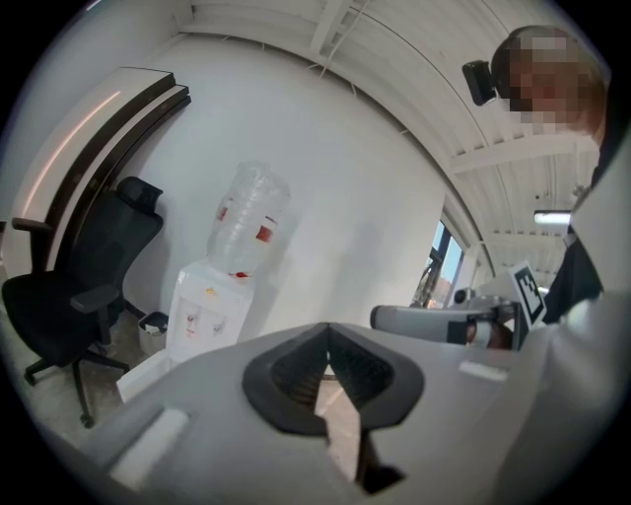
From the camera's point of view, which is nearer: point [242, 223] or point [302, 258]? Tell me briefly. Answer: Looks like point [242, 223].
Is point [245, 138] in front of point [342, 156], as seen from the camera? Write 1 for yes and 0 for no. Answer: 1
the depth at point [289, 211]? No need to be exact. Answer in a sentence. Answer: It's 0.96 m away.
Give me the depth of point [293, 140]. No need to be exact. Tell me briefly. Answer: Approximately 0.91 m.
For this image, is point [278, 269] less than 1.5 m away from the camera? Write 1 for yes and 0 for no. Answer: 1
Can you measure point [302, 258] to point [278, 269]? No need to be exact. Answer in a sentence. Answer: The distance is about 0.18 m.
